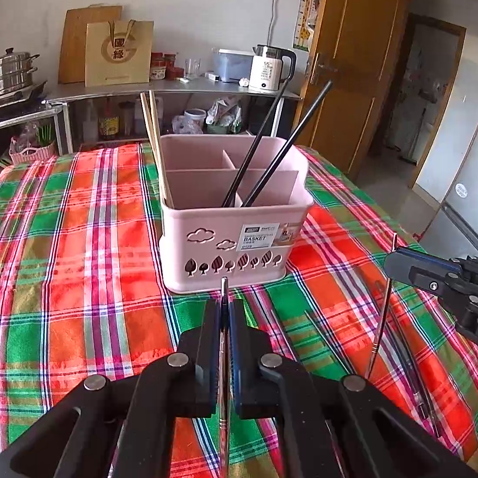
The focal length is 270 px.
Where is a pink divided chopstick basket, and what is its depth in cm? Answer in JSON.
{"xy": [208, 242], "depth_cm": 24.9}
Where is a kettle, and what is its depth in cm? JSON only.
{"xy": [267, 65], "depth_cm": 103.6}
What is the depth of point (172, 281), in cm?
28.3
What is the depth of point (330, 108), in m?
1.33
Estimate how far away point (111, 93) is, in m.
0.91
